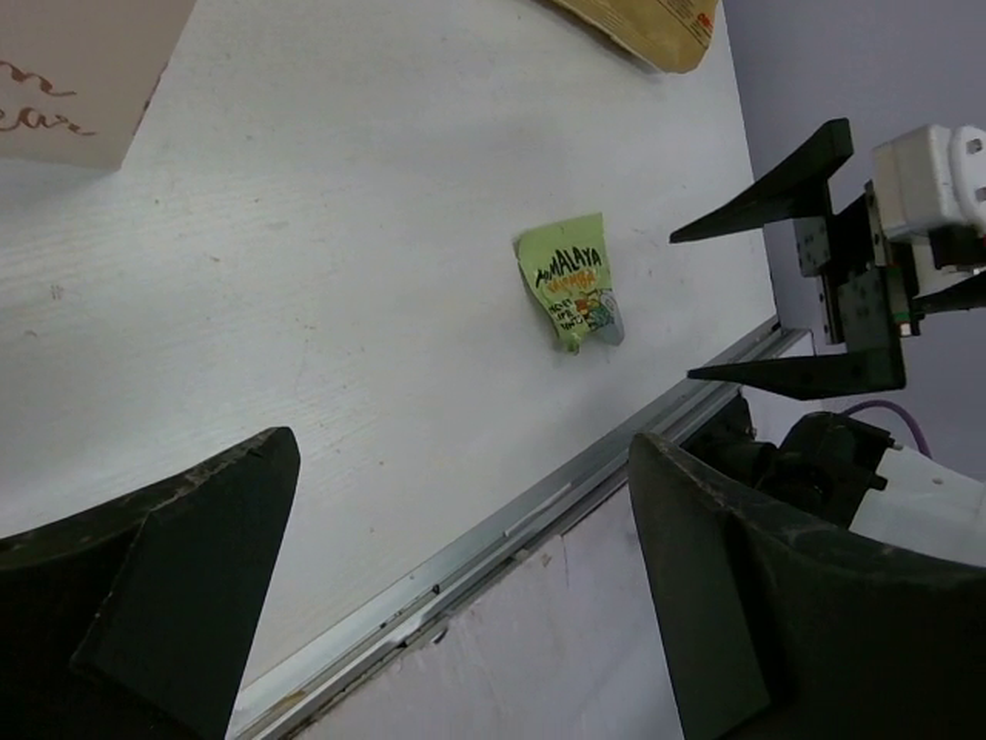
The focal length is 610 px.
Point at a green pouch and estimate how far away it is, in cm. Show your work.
Position in the image: (563, 258)
Opposite edges: (557, 224), (580, 344)
Span in the image = √((580 - 557)² + (344 - 224)²) = 122 px
Actual span ≈ 9.0 cm
Depth = focal length · actual span / span in the image = 610 · 9.0 / 122 = 45.0 cm
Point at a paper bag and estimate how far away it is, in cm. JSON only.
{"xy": [83, 62], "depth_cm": 18.7}
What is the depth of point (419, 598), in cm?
36.9
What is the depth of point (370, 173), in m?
0.342
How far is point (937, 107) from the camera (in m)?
0.568
